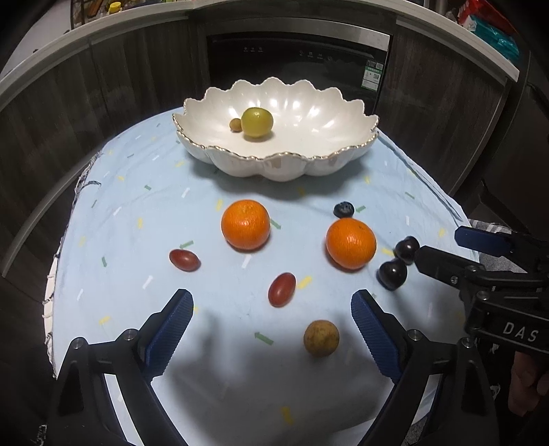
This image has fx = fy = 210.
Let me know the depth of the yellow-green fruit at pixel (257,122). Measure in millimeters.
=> 261 millimeters
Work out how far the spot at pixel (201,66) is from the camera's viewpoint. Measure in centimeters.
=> 56.8 centimeters
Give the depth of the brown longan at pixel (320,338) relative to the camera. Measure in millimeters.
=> 127 millimeters
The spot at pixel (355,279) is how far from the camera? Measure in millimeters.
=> 175 millimeters
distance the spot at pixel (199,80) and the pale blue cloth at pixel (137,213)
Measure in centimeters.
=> 69.5 centimeters
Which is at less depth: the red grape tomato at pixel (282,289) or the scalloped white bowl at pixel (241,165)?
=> the red grape tomato
